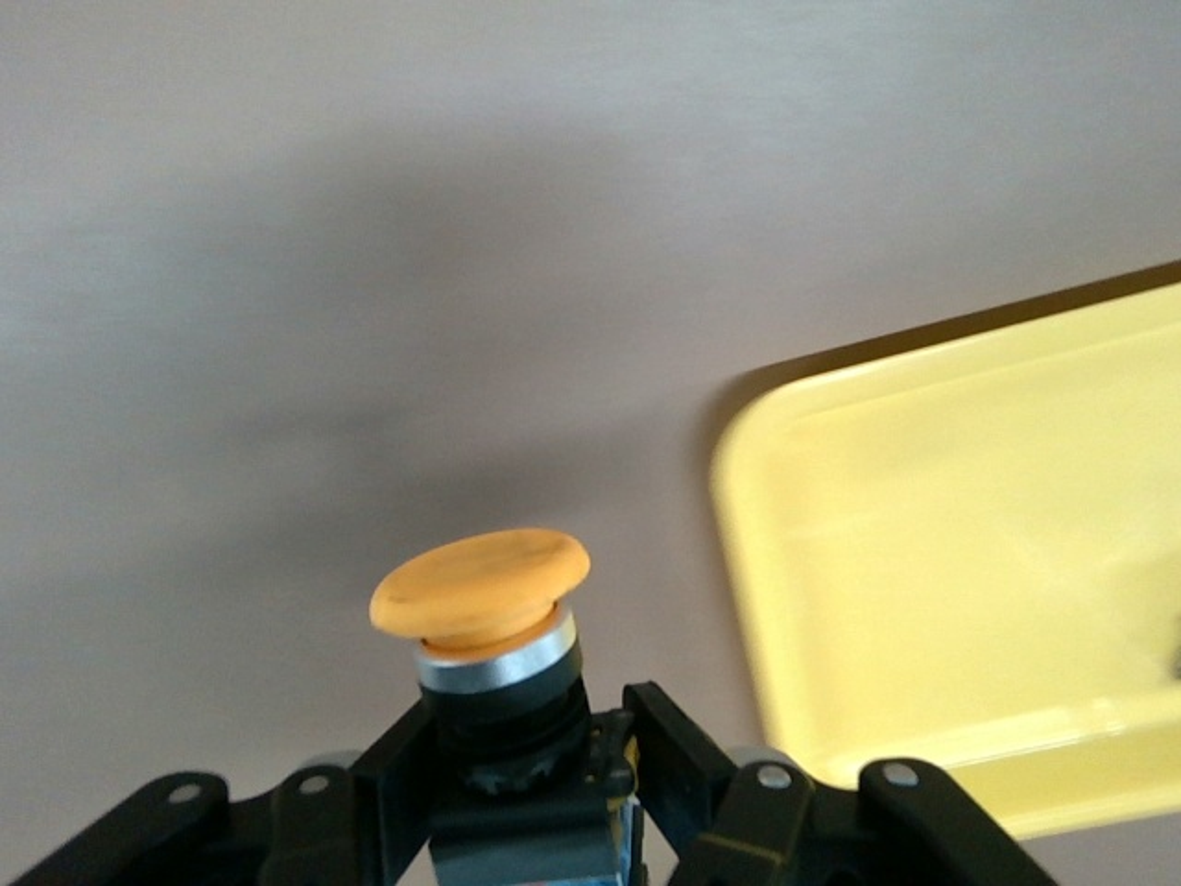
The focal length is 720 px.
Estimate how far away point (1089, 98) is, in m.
0.24
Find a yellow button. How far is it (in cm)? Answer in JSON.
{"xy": [486, 608], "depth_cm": 11.9}
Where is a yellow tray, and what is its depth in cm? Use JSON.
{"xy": [958, 538], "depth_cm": 31.0}
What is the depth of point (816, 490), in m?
0.30
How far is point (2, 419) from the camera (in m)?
0.28
